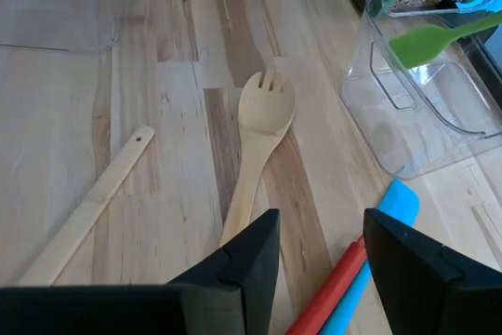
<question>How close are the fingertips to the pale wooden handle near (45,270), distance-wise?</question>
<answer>Something like 0.225m.</answer>
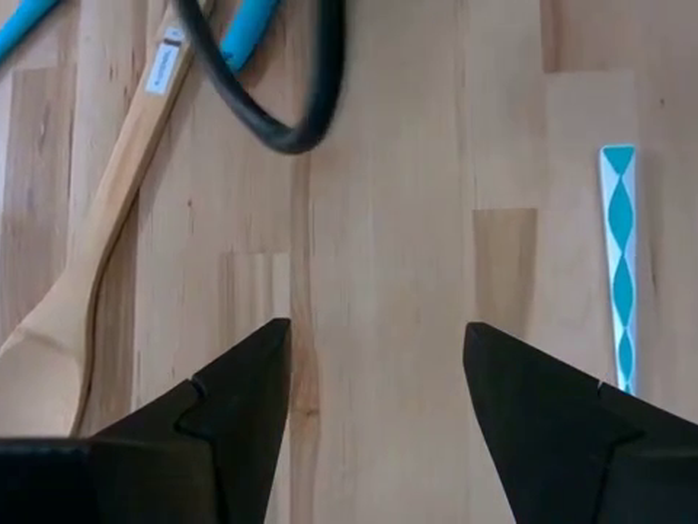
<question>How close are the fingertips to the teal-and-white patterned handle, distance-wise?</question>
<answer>Something like 0.181m.</answer>
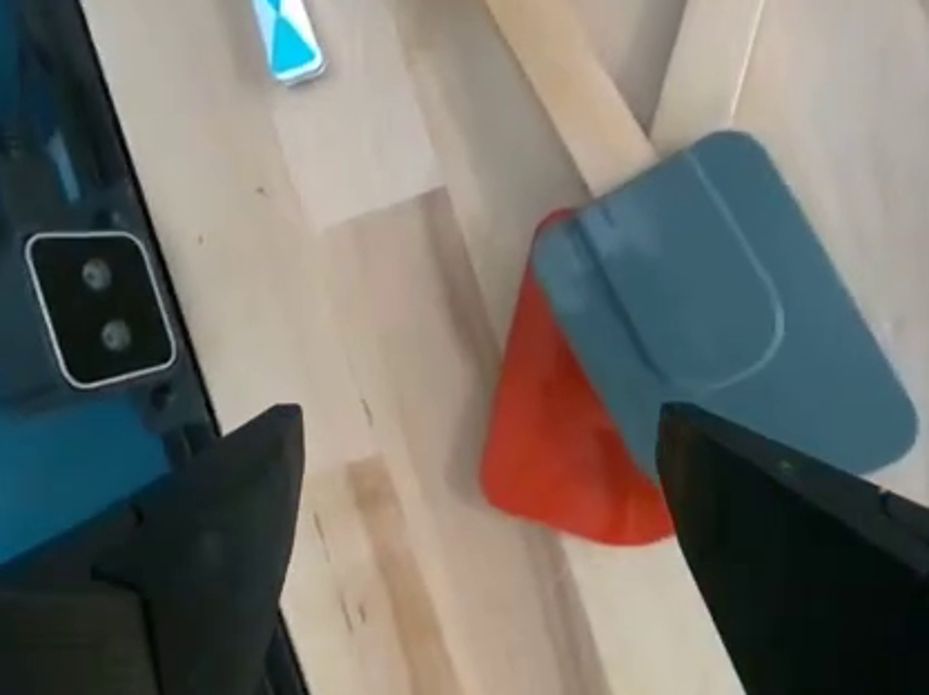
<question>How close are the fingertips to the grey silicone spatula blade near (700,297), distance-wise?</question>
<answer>Something like 0.085m.</answer>
